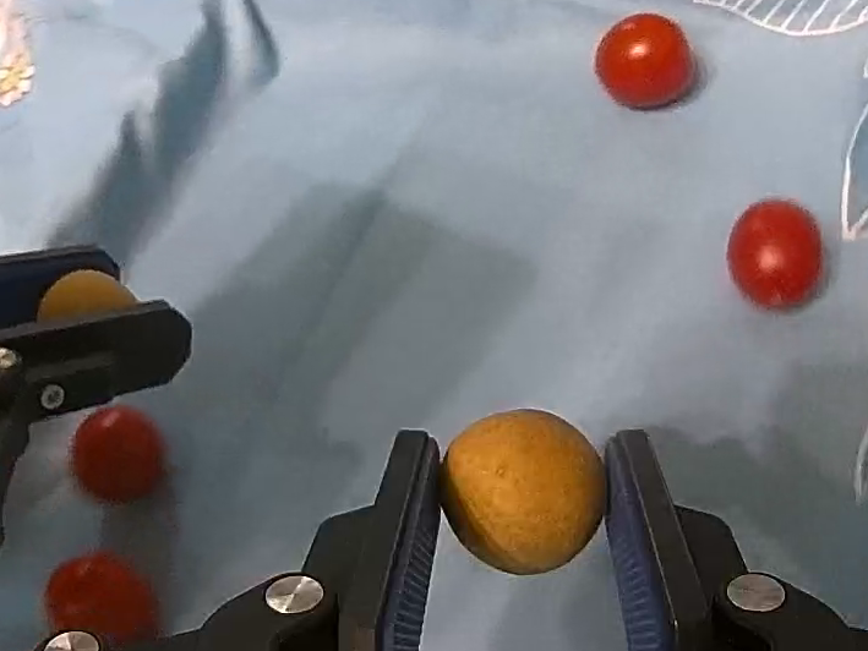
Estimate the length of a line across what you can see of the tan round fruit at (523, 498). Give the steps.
Real size: about 2.6 cm
Edge pixels: (523, 410), (523, 574)
Size in the image = 574 - 410 = 164 px
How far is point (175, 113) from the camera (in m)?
0.261
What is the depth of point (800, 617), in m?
0.072
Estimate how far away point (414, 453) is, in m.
0.113
